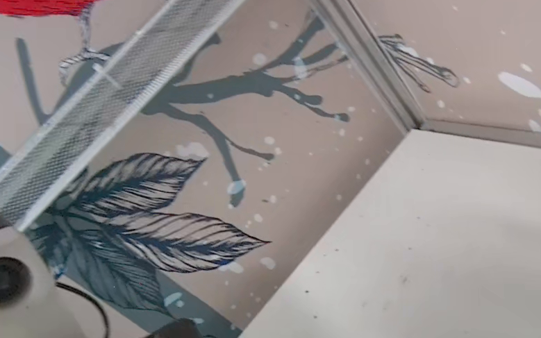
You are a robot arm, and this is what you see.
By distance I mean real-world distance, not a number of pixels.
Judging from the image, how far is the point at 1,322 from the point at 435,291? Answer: Roughly 397 mm.
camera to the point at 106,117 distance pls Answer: Roughly 672 mm.
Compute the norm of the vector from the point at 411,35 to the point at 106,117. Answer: Roughly 423 mm.
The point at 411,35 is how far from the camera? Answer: Roughly 678 mm.
